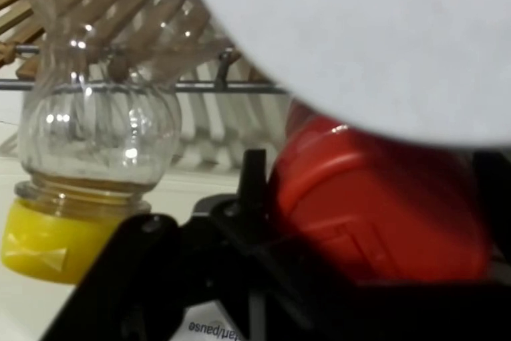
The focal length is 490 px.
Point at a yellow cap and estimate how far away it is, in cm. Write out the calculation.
Location: (54, 245)
Opposite edges: (51, 280), (64, 217)
Size in the image = √((64 - 51)² + (280 - 217)²) = 64 px
True size ≈ 1.5 cm
Distance = focal length × true size / size in the image = 490 × 1.5 / 64 = 11.5 cm
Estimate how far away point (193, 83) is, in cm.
15.4
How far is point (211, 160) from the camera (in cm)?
27.0
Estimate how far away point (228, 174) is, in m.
0.264
